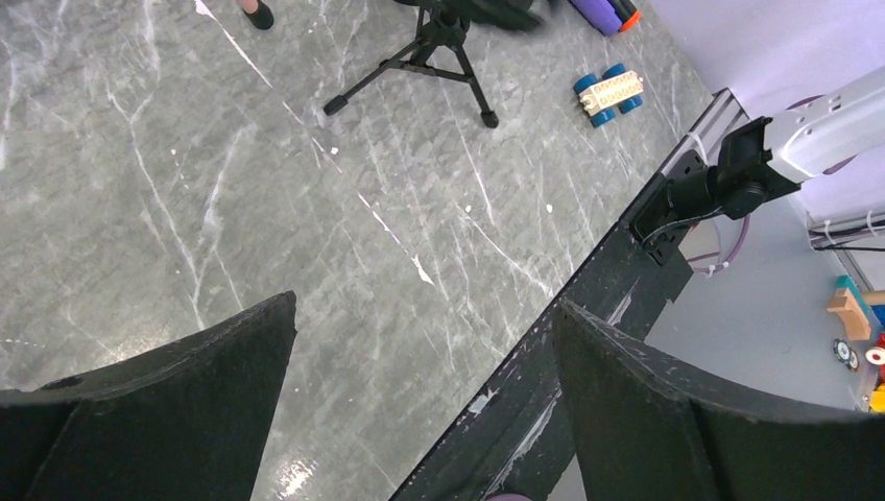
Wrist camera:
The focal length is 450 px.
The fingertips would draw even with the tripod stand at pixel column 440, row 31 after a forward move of 30.9 centimeters.
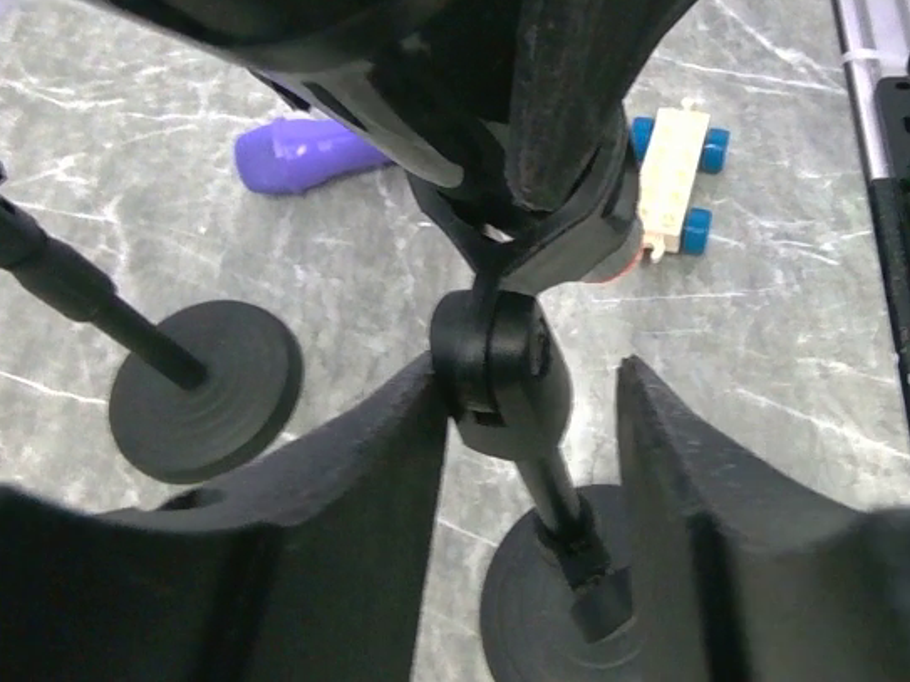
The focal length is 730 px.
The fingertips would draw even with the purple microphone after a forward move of 27.4 centimeters.
